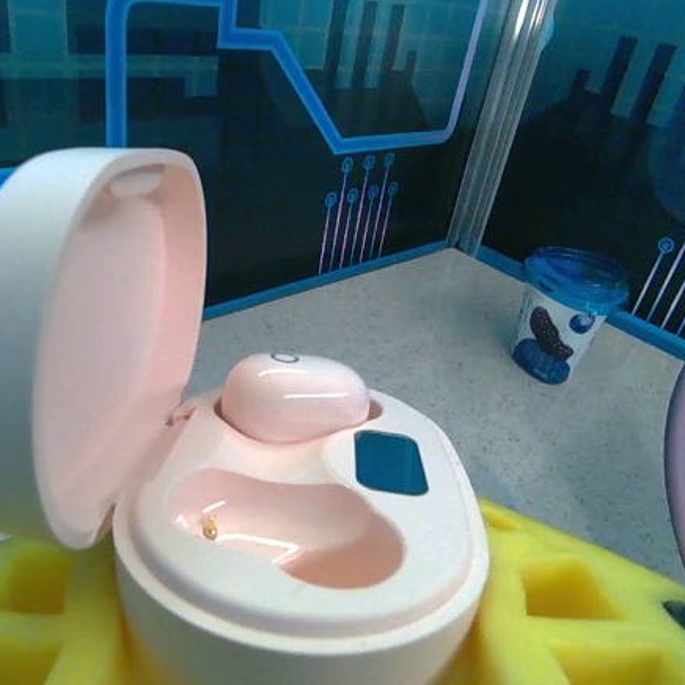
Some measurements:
Input: To stack the pink earbud @ (282, 398) on top of the blue-lidded cup, which way across the picture must the pink earbud @ (282, 398) be moved, right or left?
Output: right
Input: Which half of the frame is the worse place to drop a tool that must not touch the blue-lidded cup, left or right?
Output: right
